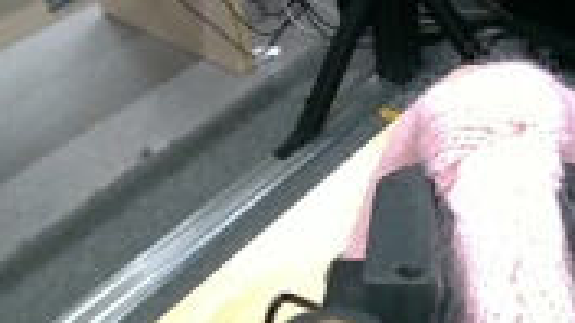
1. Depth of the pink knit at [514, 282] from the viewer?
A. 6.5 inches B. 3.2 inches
B. 3.2 inches
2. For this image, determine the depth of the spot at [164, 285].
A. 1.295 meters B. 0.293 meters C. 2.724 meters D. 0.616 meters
A. 1.295 meters
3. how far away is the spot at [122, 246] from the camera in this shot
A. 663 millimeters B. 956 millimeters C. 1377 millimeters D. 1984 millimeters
C. 1377 millimeters
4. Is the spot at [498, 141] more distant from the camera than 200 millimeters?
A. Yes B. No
B. No
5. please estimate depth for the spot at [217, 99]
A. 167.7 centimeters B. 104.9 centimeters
A. 167.7 centimeters
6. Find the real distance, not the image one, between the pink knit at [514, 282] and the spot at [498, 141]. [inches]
1.0 inches
